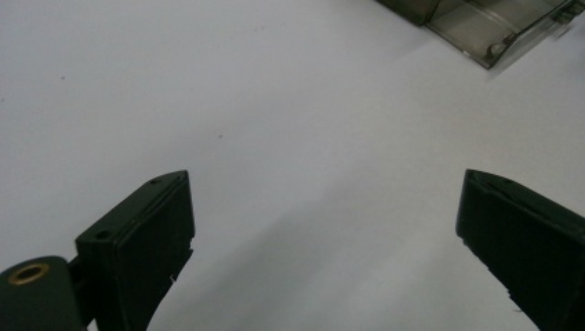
Measured from the camera, the spot at column 349, row 39 sits behind the spot at column 380, row 155 by 6.1 cm.
From the spot at column 443, row 311 to the spot at column 22, row 97 it is 25.6 cm.
For the spot at column 359, row 200 versus the spot at column 217, row 68, the deeper object is the spot at column 217, row 68.
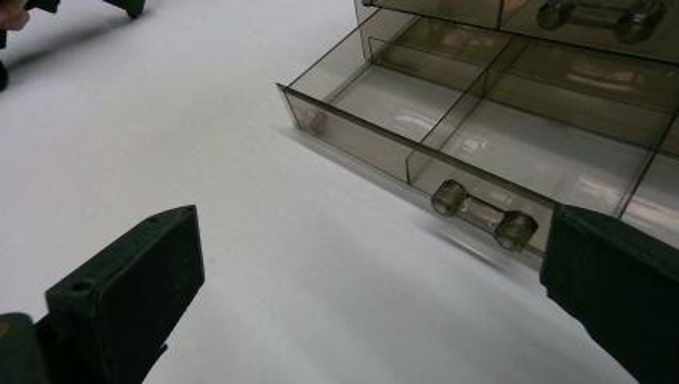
Measured from the camera, the spot at column 391, row 69 sits behind the spot at column 378, row 236 by 6.6 cm.
From the spot at column 361, row 71 to the spot at column 458, row 248 it is 12.8 cm.
For the spot at column 361, row 71 versus the spot at column 666, row 149, the deeper object is the spot at column 361, row 71.
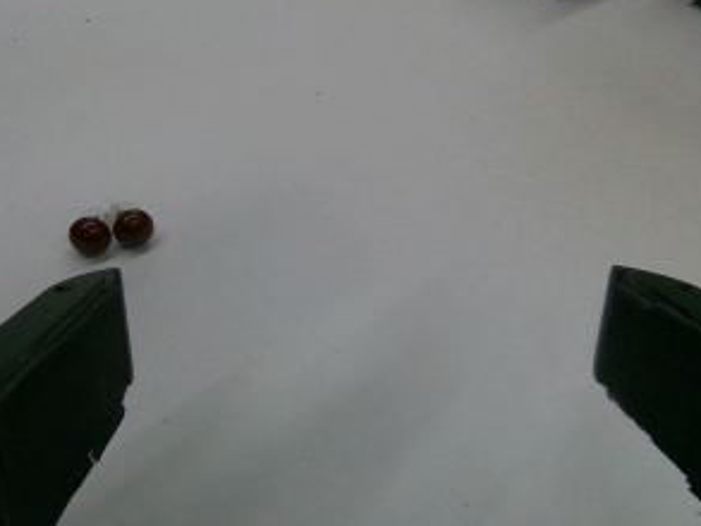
Measured from the camera, the spot at column 663, row 10 sits behind the spot at column 594, row 395 by 19.0 cm.
From the spot at column 417, row 8 to the spot at column 37, row 213 it is 22.6 cm.
For the spot at column 111, row 398 versus the spot at column 417, row 8, the deeper object is the spot at column 417, row 8.
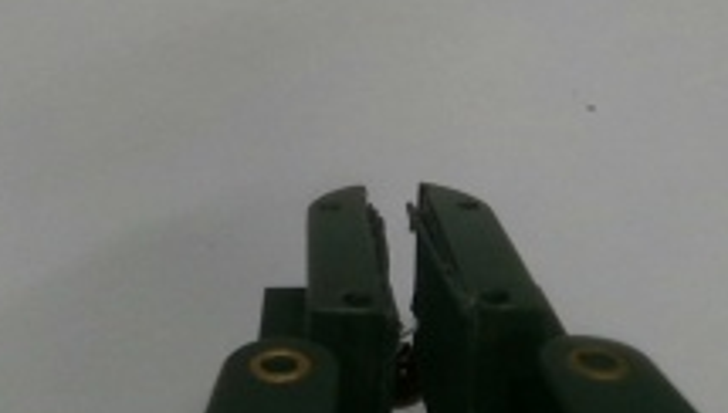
From the spot at column 465, row 5 to the spot at column 709, row 313 it is 8.7 cm.
